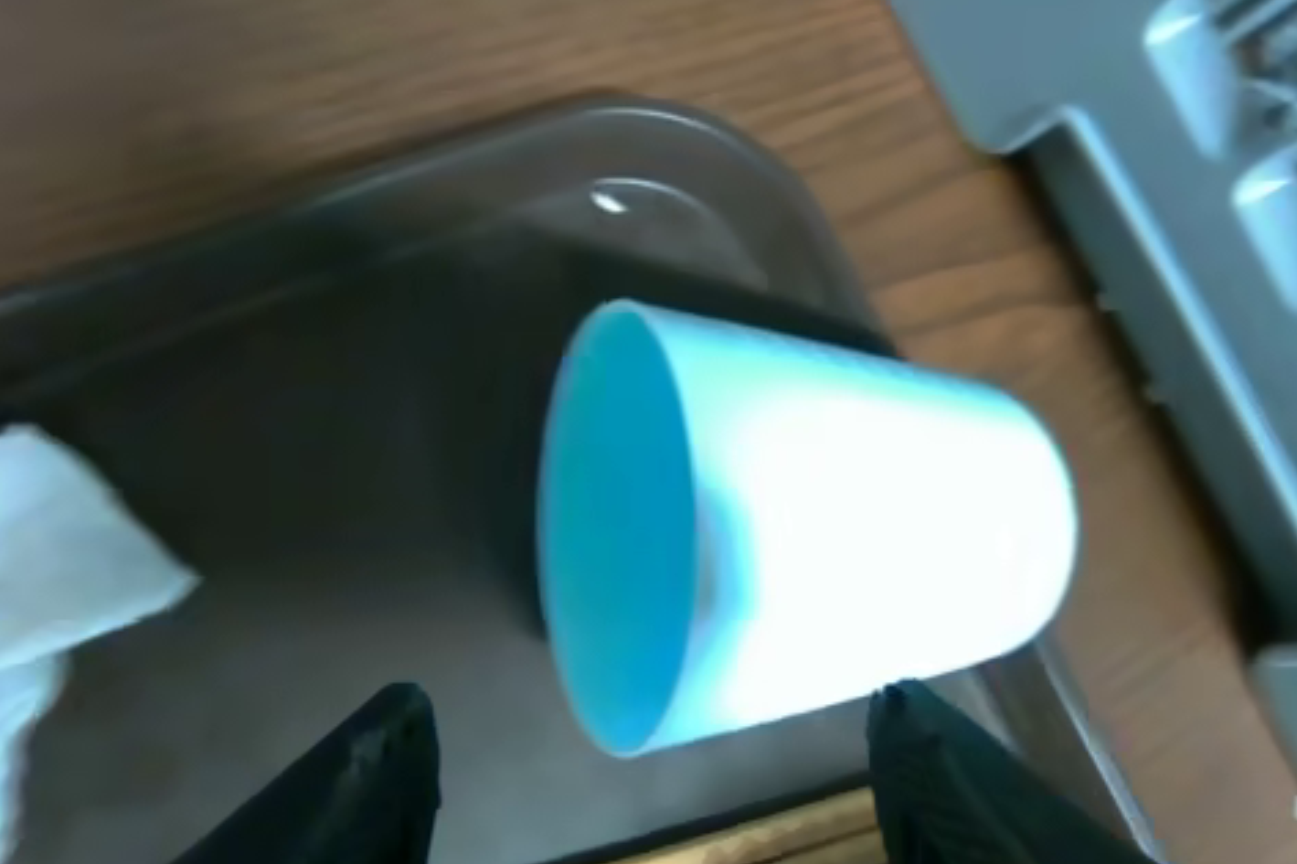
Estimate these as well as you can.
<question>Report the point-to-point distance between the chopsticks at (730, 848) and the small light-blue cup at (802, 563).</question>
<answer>About 3.4 in</answer>
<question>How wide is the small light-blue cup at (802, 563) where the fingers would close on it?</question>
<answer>About 2.5 in</answer>
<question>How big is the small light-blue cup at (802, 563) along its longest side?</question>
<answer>About 3.9 in</answer>
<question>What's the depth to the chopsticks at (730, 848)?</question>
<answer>About 7.2 in</answer>
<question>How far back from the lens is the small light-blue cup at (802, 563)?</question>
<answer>About 5.1 in</answer>
